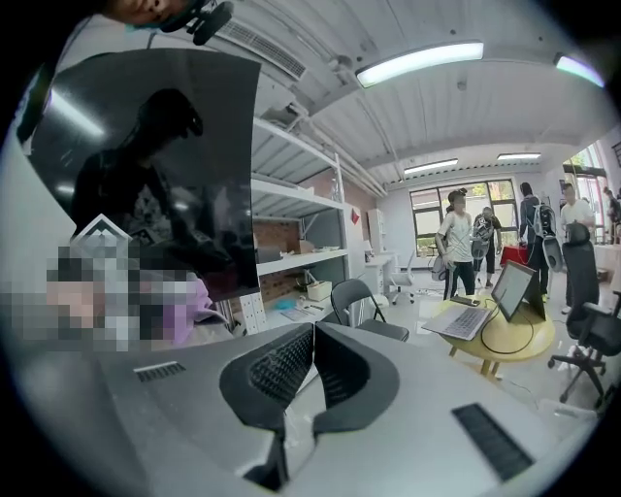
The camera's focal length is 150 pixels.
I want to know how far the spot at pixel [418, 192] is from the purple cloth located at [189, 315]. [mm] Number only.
5960
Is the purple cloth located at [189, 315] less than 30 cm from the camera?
Yes.
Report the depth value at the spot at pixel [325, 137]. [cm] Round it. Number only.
170
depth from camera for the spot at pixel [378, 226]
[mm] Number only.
3825
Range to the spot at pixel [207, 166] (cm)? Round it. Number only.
23
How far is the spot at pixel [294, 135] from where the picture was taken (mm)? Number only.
1634
